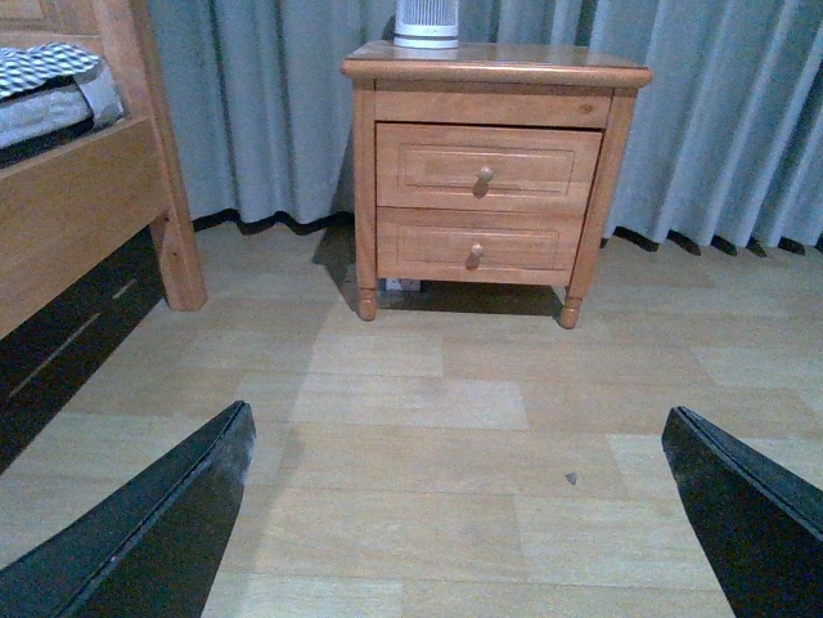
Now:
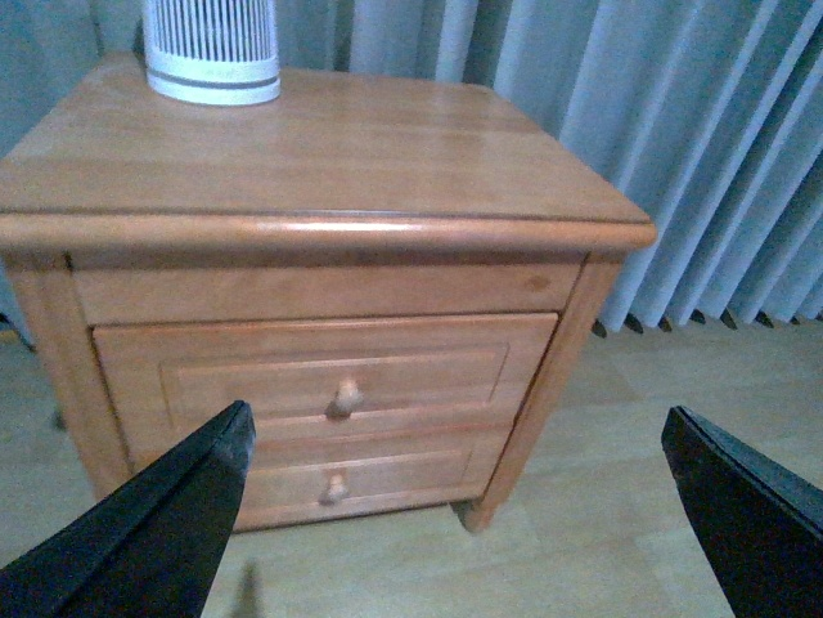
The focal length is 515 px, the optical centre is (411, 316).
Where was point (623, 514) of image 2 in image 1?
hidden
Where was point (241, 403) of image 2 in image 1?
on the gripper
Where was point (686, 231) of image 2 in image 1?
out of view
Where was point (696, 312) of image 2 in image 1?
out of view
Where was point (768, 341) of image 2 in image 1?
out of view
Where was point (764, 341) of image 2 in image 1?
out of view
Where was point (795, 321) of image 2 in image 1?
out of view
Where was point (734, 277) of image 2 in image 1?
out of view
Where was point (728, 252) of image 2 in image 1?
out of view
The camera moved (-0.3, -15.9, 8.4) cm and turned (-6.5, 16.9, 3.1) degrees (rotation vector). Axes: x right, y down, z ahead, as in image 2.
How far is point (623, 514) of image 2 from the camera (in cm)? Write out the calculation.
Same point in image 1: hidden, so can't triangulate
Depth by eye ≈ 77.9 cm
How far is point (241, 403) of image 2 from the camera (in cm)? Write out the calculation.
Same point in image 1: it moves with the camera, so can't triangulate
Depth by eye ≈ 9.9 cm
